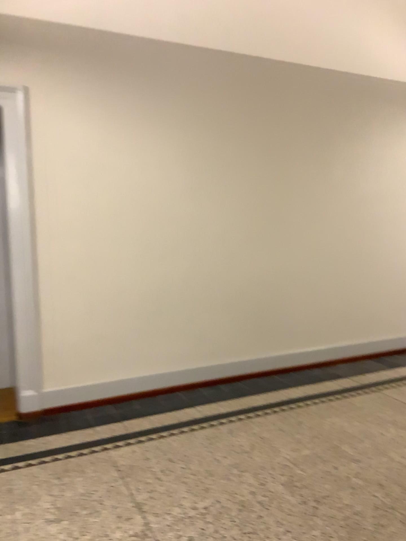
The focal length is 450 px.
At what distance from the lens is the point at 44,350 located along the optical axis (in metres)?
3.57

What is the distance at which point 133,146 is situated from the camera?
3.74 m

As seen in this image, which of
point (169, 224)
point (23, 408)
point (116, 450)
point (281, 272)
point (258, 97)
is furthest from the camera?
point (281, 272)

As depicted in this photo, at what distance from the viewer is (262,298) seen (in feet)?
14.5

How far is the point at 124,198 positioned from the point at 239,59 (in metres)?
1.68

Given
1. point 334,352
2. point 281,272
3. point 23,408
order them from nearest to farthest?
1. point 23,408
2. point 281,272
3. point 334,352

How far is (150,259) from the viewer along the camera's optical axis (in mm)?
3889

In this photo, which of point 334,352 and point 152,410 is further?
point 334,352

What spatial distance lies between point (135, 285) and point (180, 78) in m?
1.81

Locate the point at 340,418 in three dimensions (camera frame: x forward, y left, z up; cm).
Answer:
(344, -104, -114)

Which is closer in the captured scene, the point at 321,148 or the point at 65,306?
the point at 65,306

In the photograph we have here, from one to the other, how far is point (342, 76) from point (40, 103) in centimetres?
298

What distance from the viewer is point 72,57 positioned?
11.4ft

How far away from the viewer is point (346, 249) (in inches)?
191

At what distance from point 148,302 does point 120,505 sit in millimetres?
1801

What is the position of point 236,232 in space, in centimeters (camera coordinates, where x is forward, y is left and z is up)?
(424, -31, 34)

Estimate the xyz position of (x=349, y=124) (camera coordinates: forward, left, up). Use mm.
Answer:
(4715, -1511, 1503)

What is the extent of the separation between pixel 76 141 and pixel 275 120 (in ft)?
6.23

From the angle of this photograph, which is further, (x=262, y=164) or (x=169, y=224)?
(x=262, y=164)

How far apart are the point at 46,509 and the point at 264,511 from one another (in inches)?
44.7

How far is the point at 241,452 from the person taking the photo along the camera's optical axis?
116 inches

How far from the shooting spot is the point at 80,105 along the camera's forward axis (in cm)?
353

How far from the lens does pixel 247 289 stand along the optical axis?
434 centimetres
